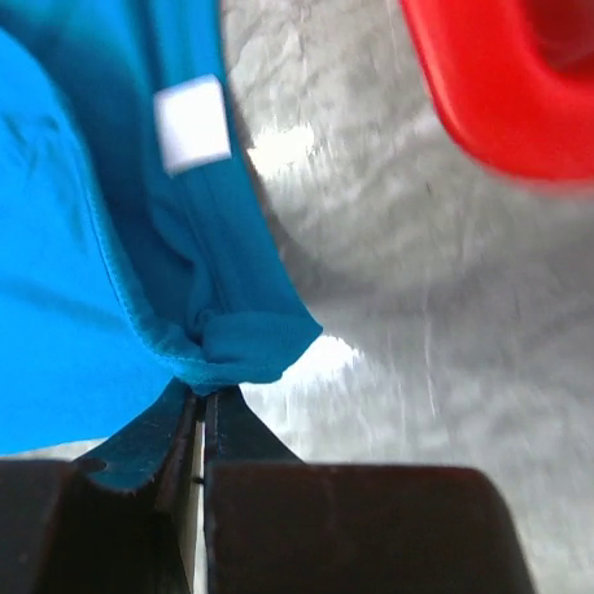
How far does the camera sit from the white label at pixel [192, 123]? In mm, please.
Approximately 166 mm

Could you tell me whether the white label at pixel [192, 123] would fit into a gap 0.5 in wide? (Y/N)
N

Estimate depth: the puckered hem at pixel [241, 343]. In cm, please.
Approximately 15.4 cm

